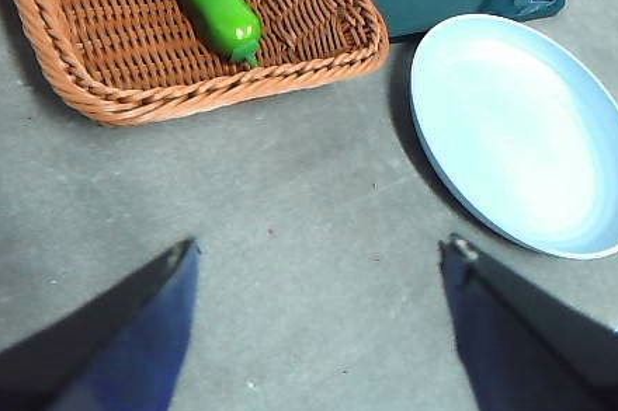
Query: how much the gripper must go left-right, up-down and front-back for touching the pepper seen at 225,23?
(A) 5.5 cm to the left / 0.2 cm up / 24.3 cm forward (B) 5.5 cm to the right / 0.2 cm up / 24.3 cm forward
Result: (A) 5.5 cm to the left / 0.2 cm up / 24.3 cm forward
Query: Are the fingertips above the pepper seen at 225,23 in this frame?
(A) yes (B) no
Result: (B) no
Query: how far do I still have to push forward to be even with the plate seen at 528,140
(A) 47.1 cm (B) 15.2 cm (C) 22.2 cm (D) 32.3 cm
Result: (D) 32.3 cm
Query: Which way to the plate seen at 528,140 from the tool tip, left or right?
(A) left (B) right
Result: (B) right
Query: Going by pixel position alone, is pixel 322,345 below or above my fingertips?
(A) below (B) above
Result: (A) below
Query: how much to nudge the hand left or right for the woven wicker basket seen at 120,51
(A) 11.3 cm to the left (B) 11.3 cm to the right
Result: (A) 11.3 cm to the left
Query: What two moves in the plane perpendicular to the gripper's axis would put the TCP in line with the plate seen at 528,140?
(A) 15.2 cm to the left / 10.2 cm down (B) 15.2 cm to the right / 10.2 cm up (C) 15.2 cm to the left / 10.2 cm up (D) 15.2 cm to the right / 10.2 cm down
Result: (D) 15.2 cm to the right / 10.2 cm down
